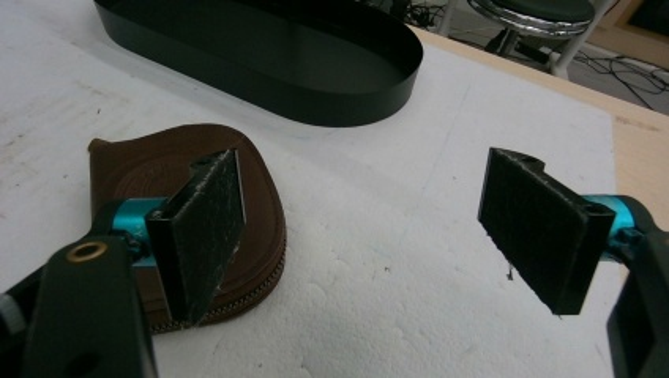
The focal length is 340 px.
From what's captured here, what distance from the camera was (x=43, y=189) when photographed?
185 mm

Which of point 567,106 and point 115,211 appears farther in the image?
point 567,106

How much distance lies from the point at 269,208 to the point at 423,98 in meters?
0.18

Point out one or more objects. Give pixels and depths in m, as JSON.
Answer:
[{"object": "tray", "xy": [261, 54], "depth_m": 0.300}]

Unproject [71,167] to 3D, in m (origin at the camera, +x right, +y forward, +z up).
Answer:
(-0.152, 0.197, 0.012)

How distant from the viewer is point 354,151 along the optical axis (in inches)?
9.24

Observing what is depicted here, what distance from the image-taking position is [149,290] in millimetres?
124

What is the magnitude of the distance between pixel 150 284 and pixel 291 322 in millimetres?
63

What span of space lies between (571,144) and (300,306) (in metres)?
0.25

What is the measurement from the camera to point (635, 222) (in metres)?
0.08

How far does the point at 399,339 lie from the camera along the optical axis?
0.16m

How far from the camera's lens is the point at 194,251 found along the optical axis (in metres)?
0.08

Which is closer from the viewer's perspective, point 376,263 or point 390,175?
point 376,263

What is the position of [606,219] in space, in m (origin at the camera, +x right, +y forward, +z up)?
(0.056, 0.070, -0.006)

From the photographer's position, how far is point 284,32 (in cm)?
32.9

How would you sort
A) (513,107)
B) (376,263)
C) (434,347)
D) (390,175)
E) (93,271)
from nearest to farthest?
(93,271) < (434,347) < (376,263) < (390,175) < (513,107)

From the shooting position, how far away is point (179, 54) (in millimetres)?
255

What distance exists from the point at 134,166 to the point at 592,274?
0.18 metres
